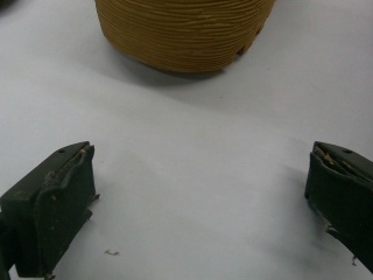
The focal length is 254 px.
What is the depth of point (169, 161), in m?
0.108
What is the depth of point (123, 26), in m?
0.109
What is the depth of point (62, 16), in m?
0.154
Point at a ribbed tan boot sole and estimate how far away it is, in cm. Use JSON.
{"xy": [182, 32], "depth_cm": 10.2}
